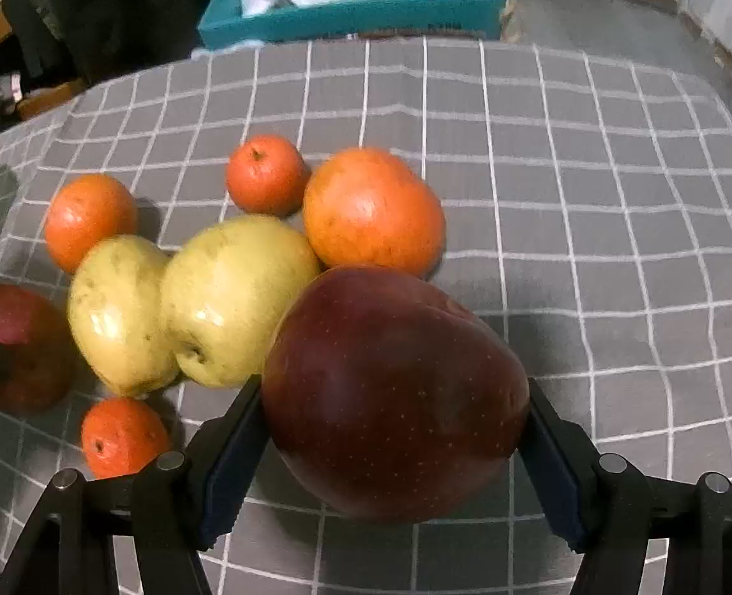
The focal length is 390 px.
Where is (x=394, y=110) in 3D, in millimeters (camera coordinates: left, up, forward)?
(-16, 117, 227)

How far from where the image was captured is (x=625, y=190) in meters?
0.193

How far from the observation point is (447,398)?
0.076m

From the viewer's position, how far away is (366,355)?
0.257ft

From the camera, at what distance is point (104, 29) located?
0.398 metres

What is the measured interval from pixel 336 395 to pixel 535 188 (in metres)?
0.182

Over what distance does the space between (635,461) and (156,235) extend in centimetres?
29.1

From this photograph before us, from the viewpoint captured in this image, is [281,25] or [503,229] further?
[281,25]

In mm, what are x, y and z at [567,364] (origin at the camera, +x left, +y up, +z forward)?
(-93, -32, 164)

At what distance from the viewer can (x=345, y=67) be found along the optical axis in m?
0.231

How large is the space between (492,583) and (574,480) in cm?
10.2

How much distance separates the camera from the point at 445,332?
8.2 cm

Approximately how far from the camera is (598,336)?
0.547ft

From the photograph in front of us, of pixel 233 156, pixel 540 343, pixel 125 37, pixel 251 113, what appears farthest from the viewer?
pixel 125 37

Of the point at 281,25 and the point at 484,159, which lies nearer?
the point at 484,159

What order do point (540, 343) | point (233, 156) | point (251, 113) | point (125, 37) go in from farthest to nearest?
1. point (125, 37)
2. point (251, 113)
3. point (233, 156)
4. point (540, 343)

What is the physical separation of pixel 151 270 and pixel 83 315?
0.039 metres

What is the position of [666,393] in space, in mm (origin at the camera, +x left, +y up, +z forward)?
(-143, -48, 145)

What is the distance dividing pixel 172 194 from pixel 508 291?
21.3 cm

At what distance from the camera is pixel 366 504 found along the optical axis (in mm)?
83

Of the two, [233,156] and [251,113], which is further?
[251,113]

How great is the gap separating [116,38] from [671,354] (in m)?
0.754

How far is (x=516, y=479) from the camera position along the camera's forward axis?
5.84 inches
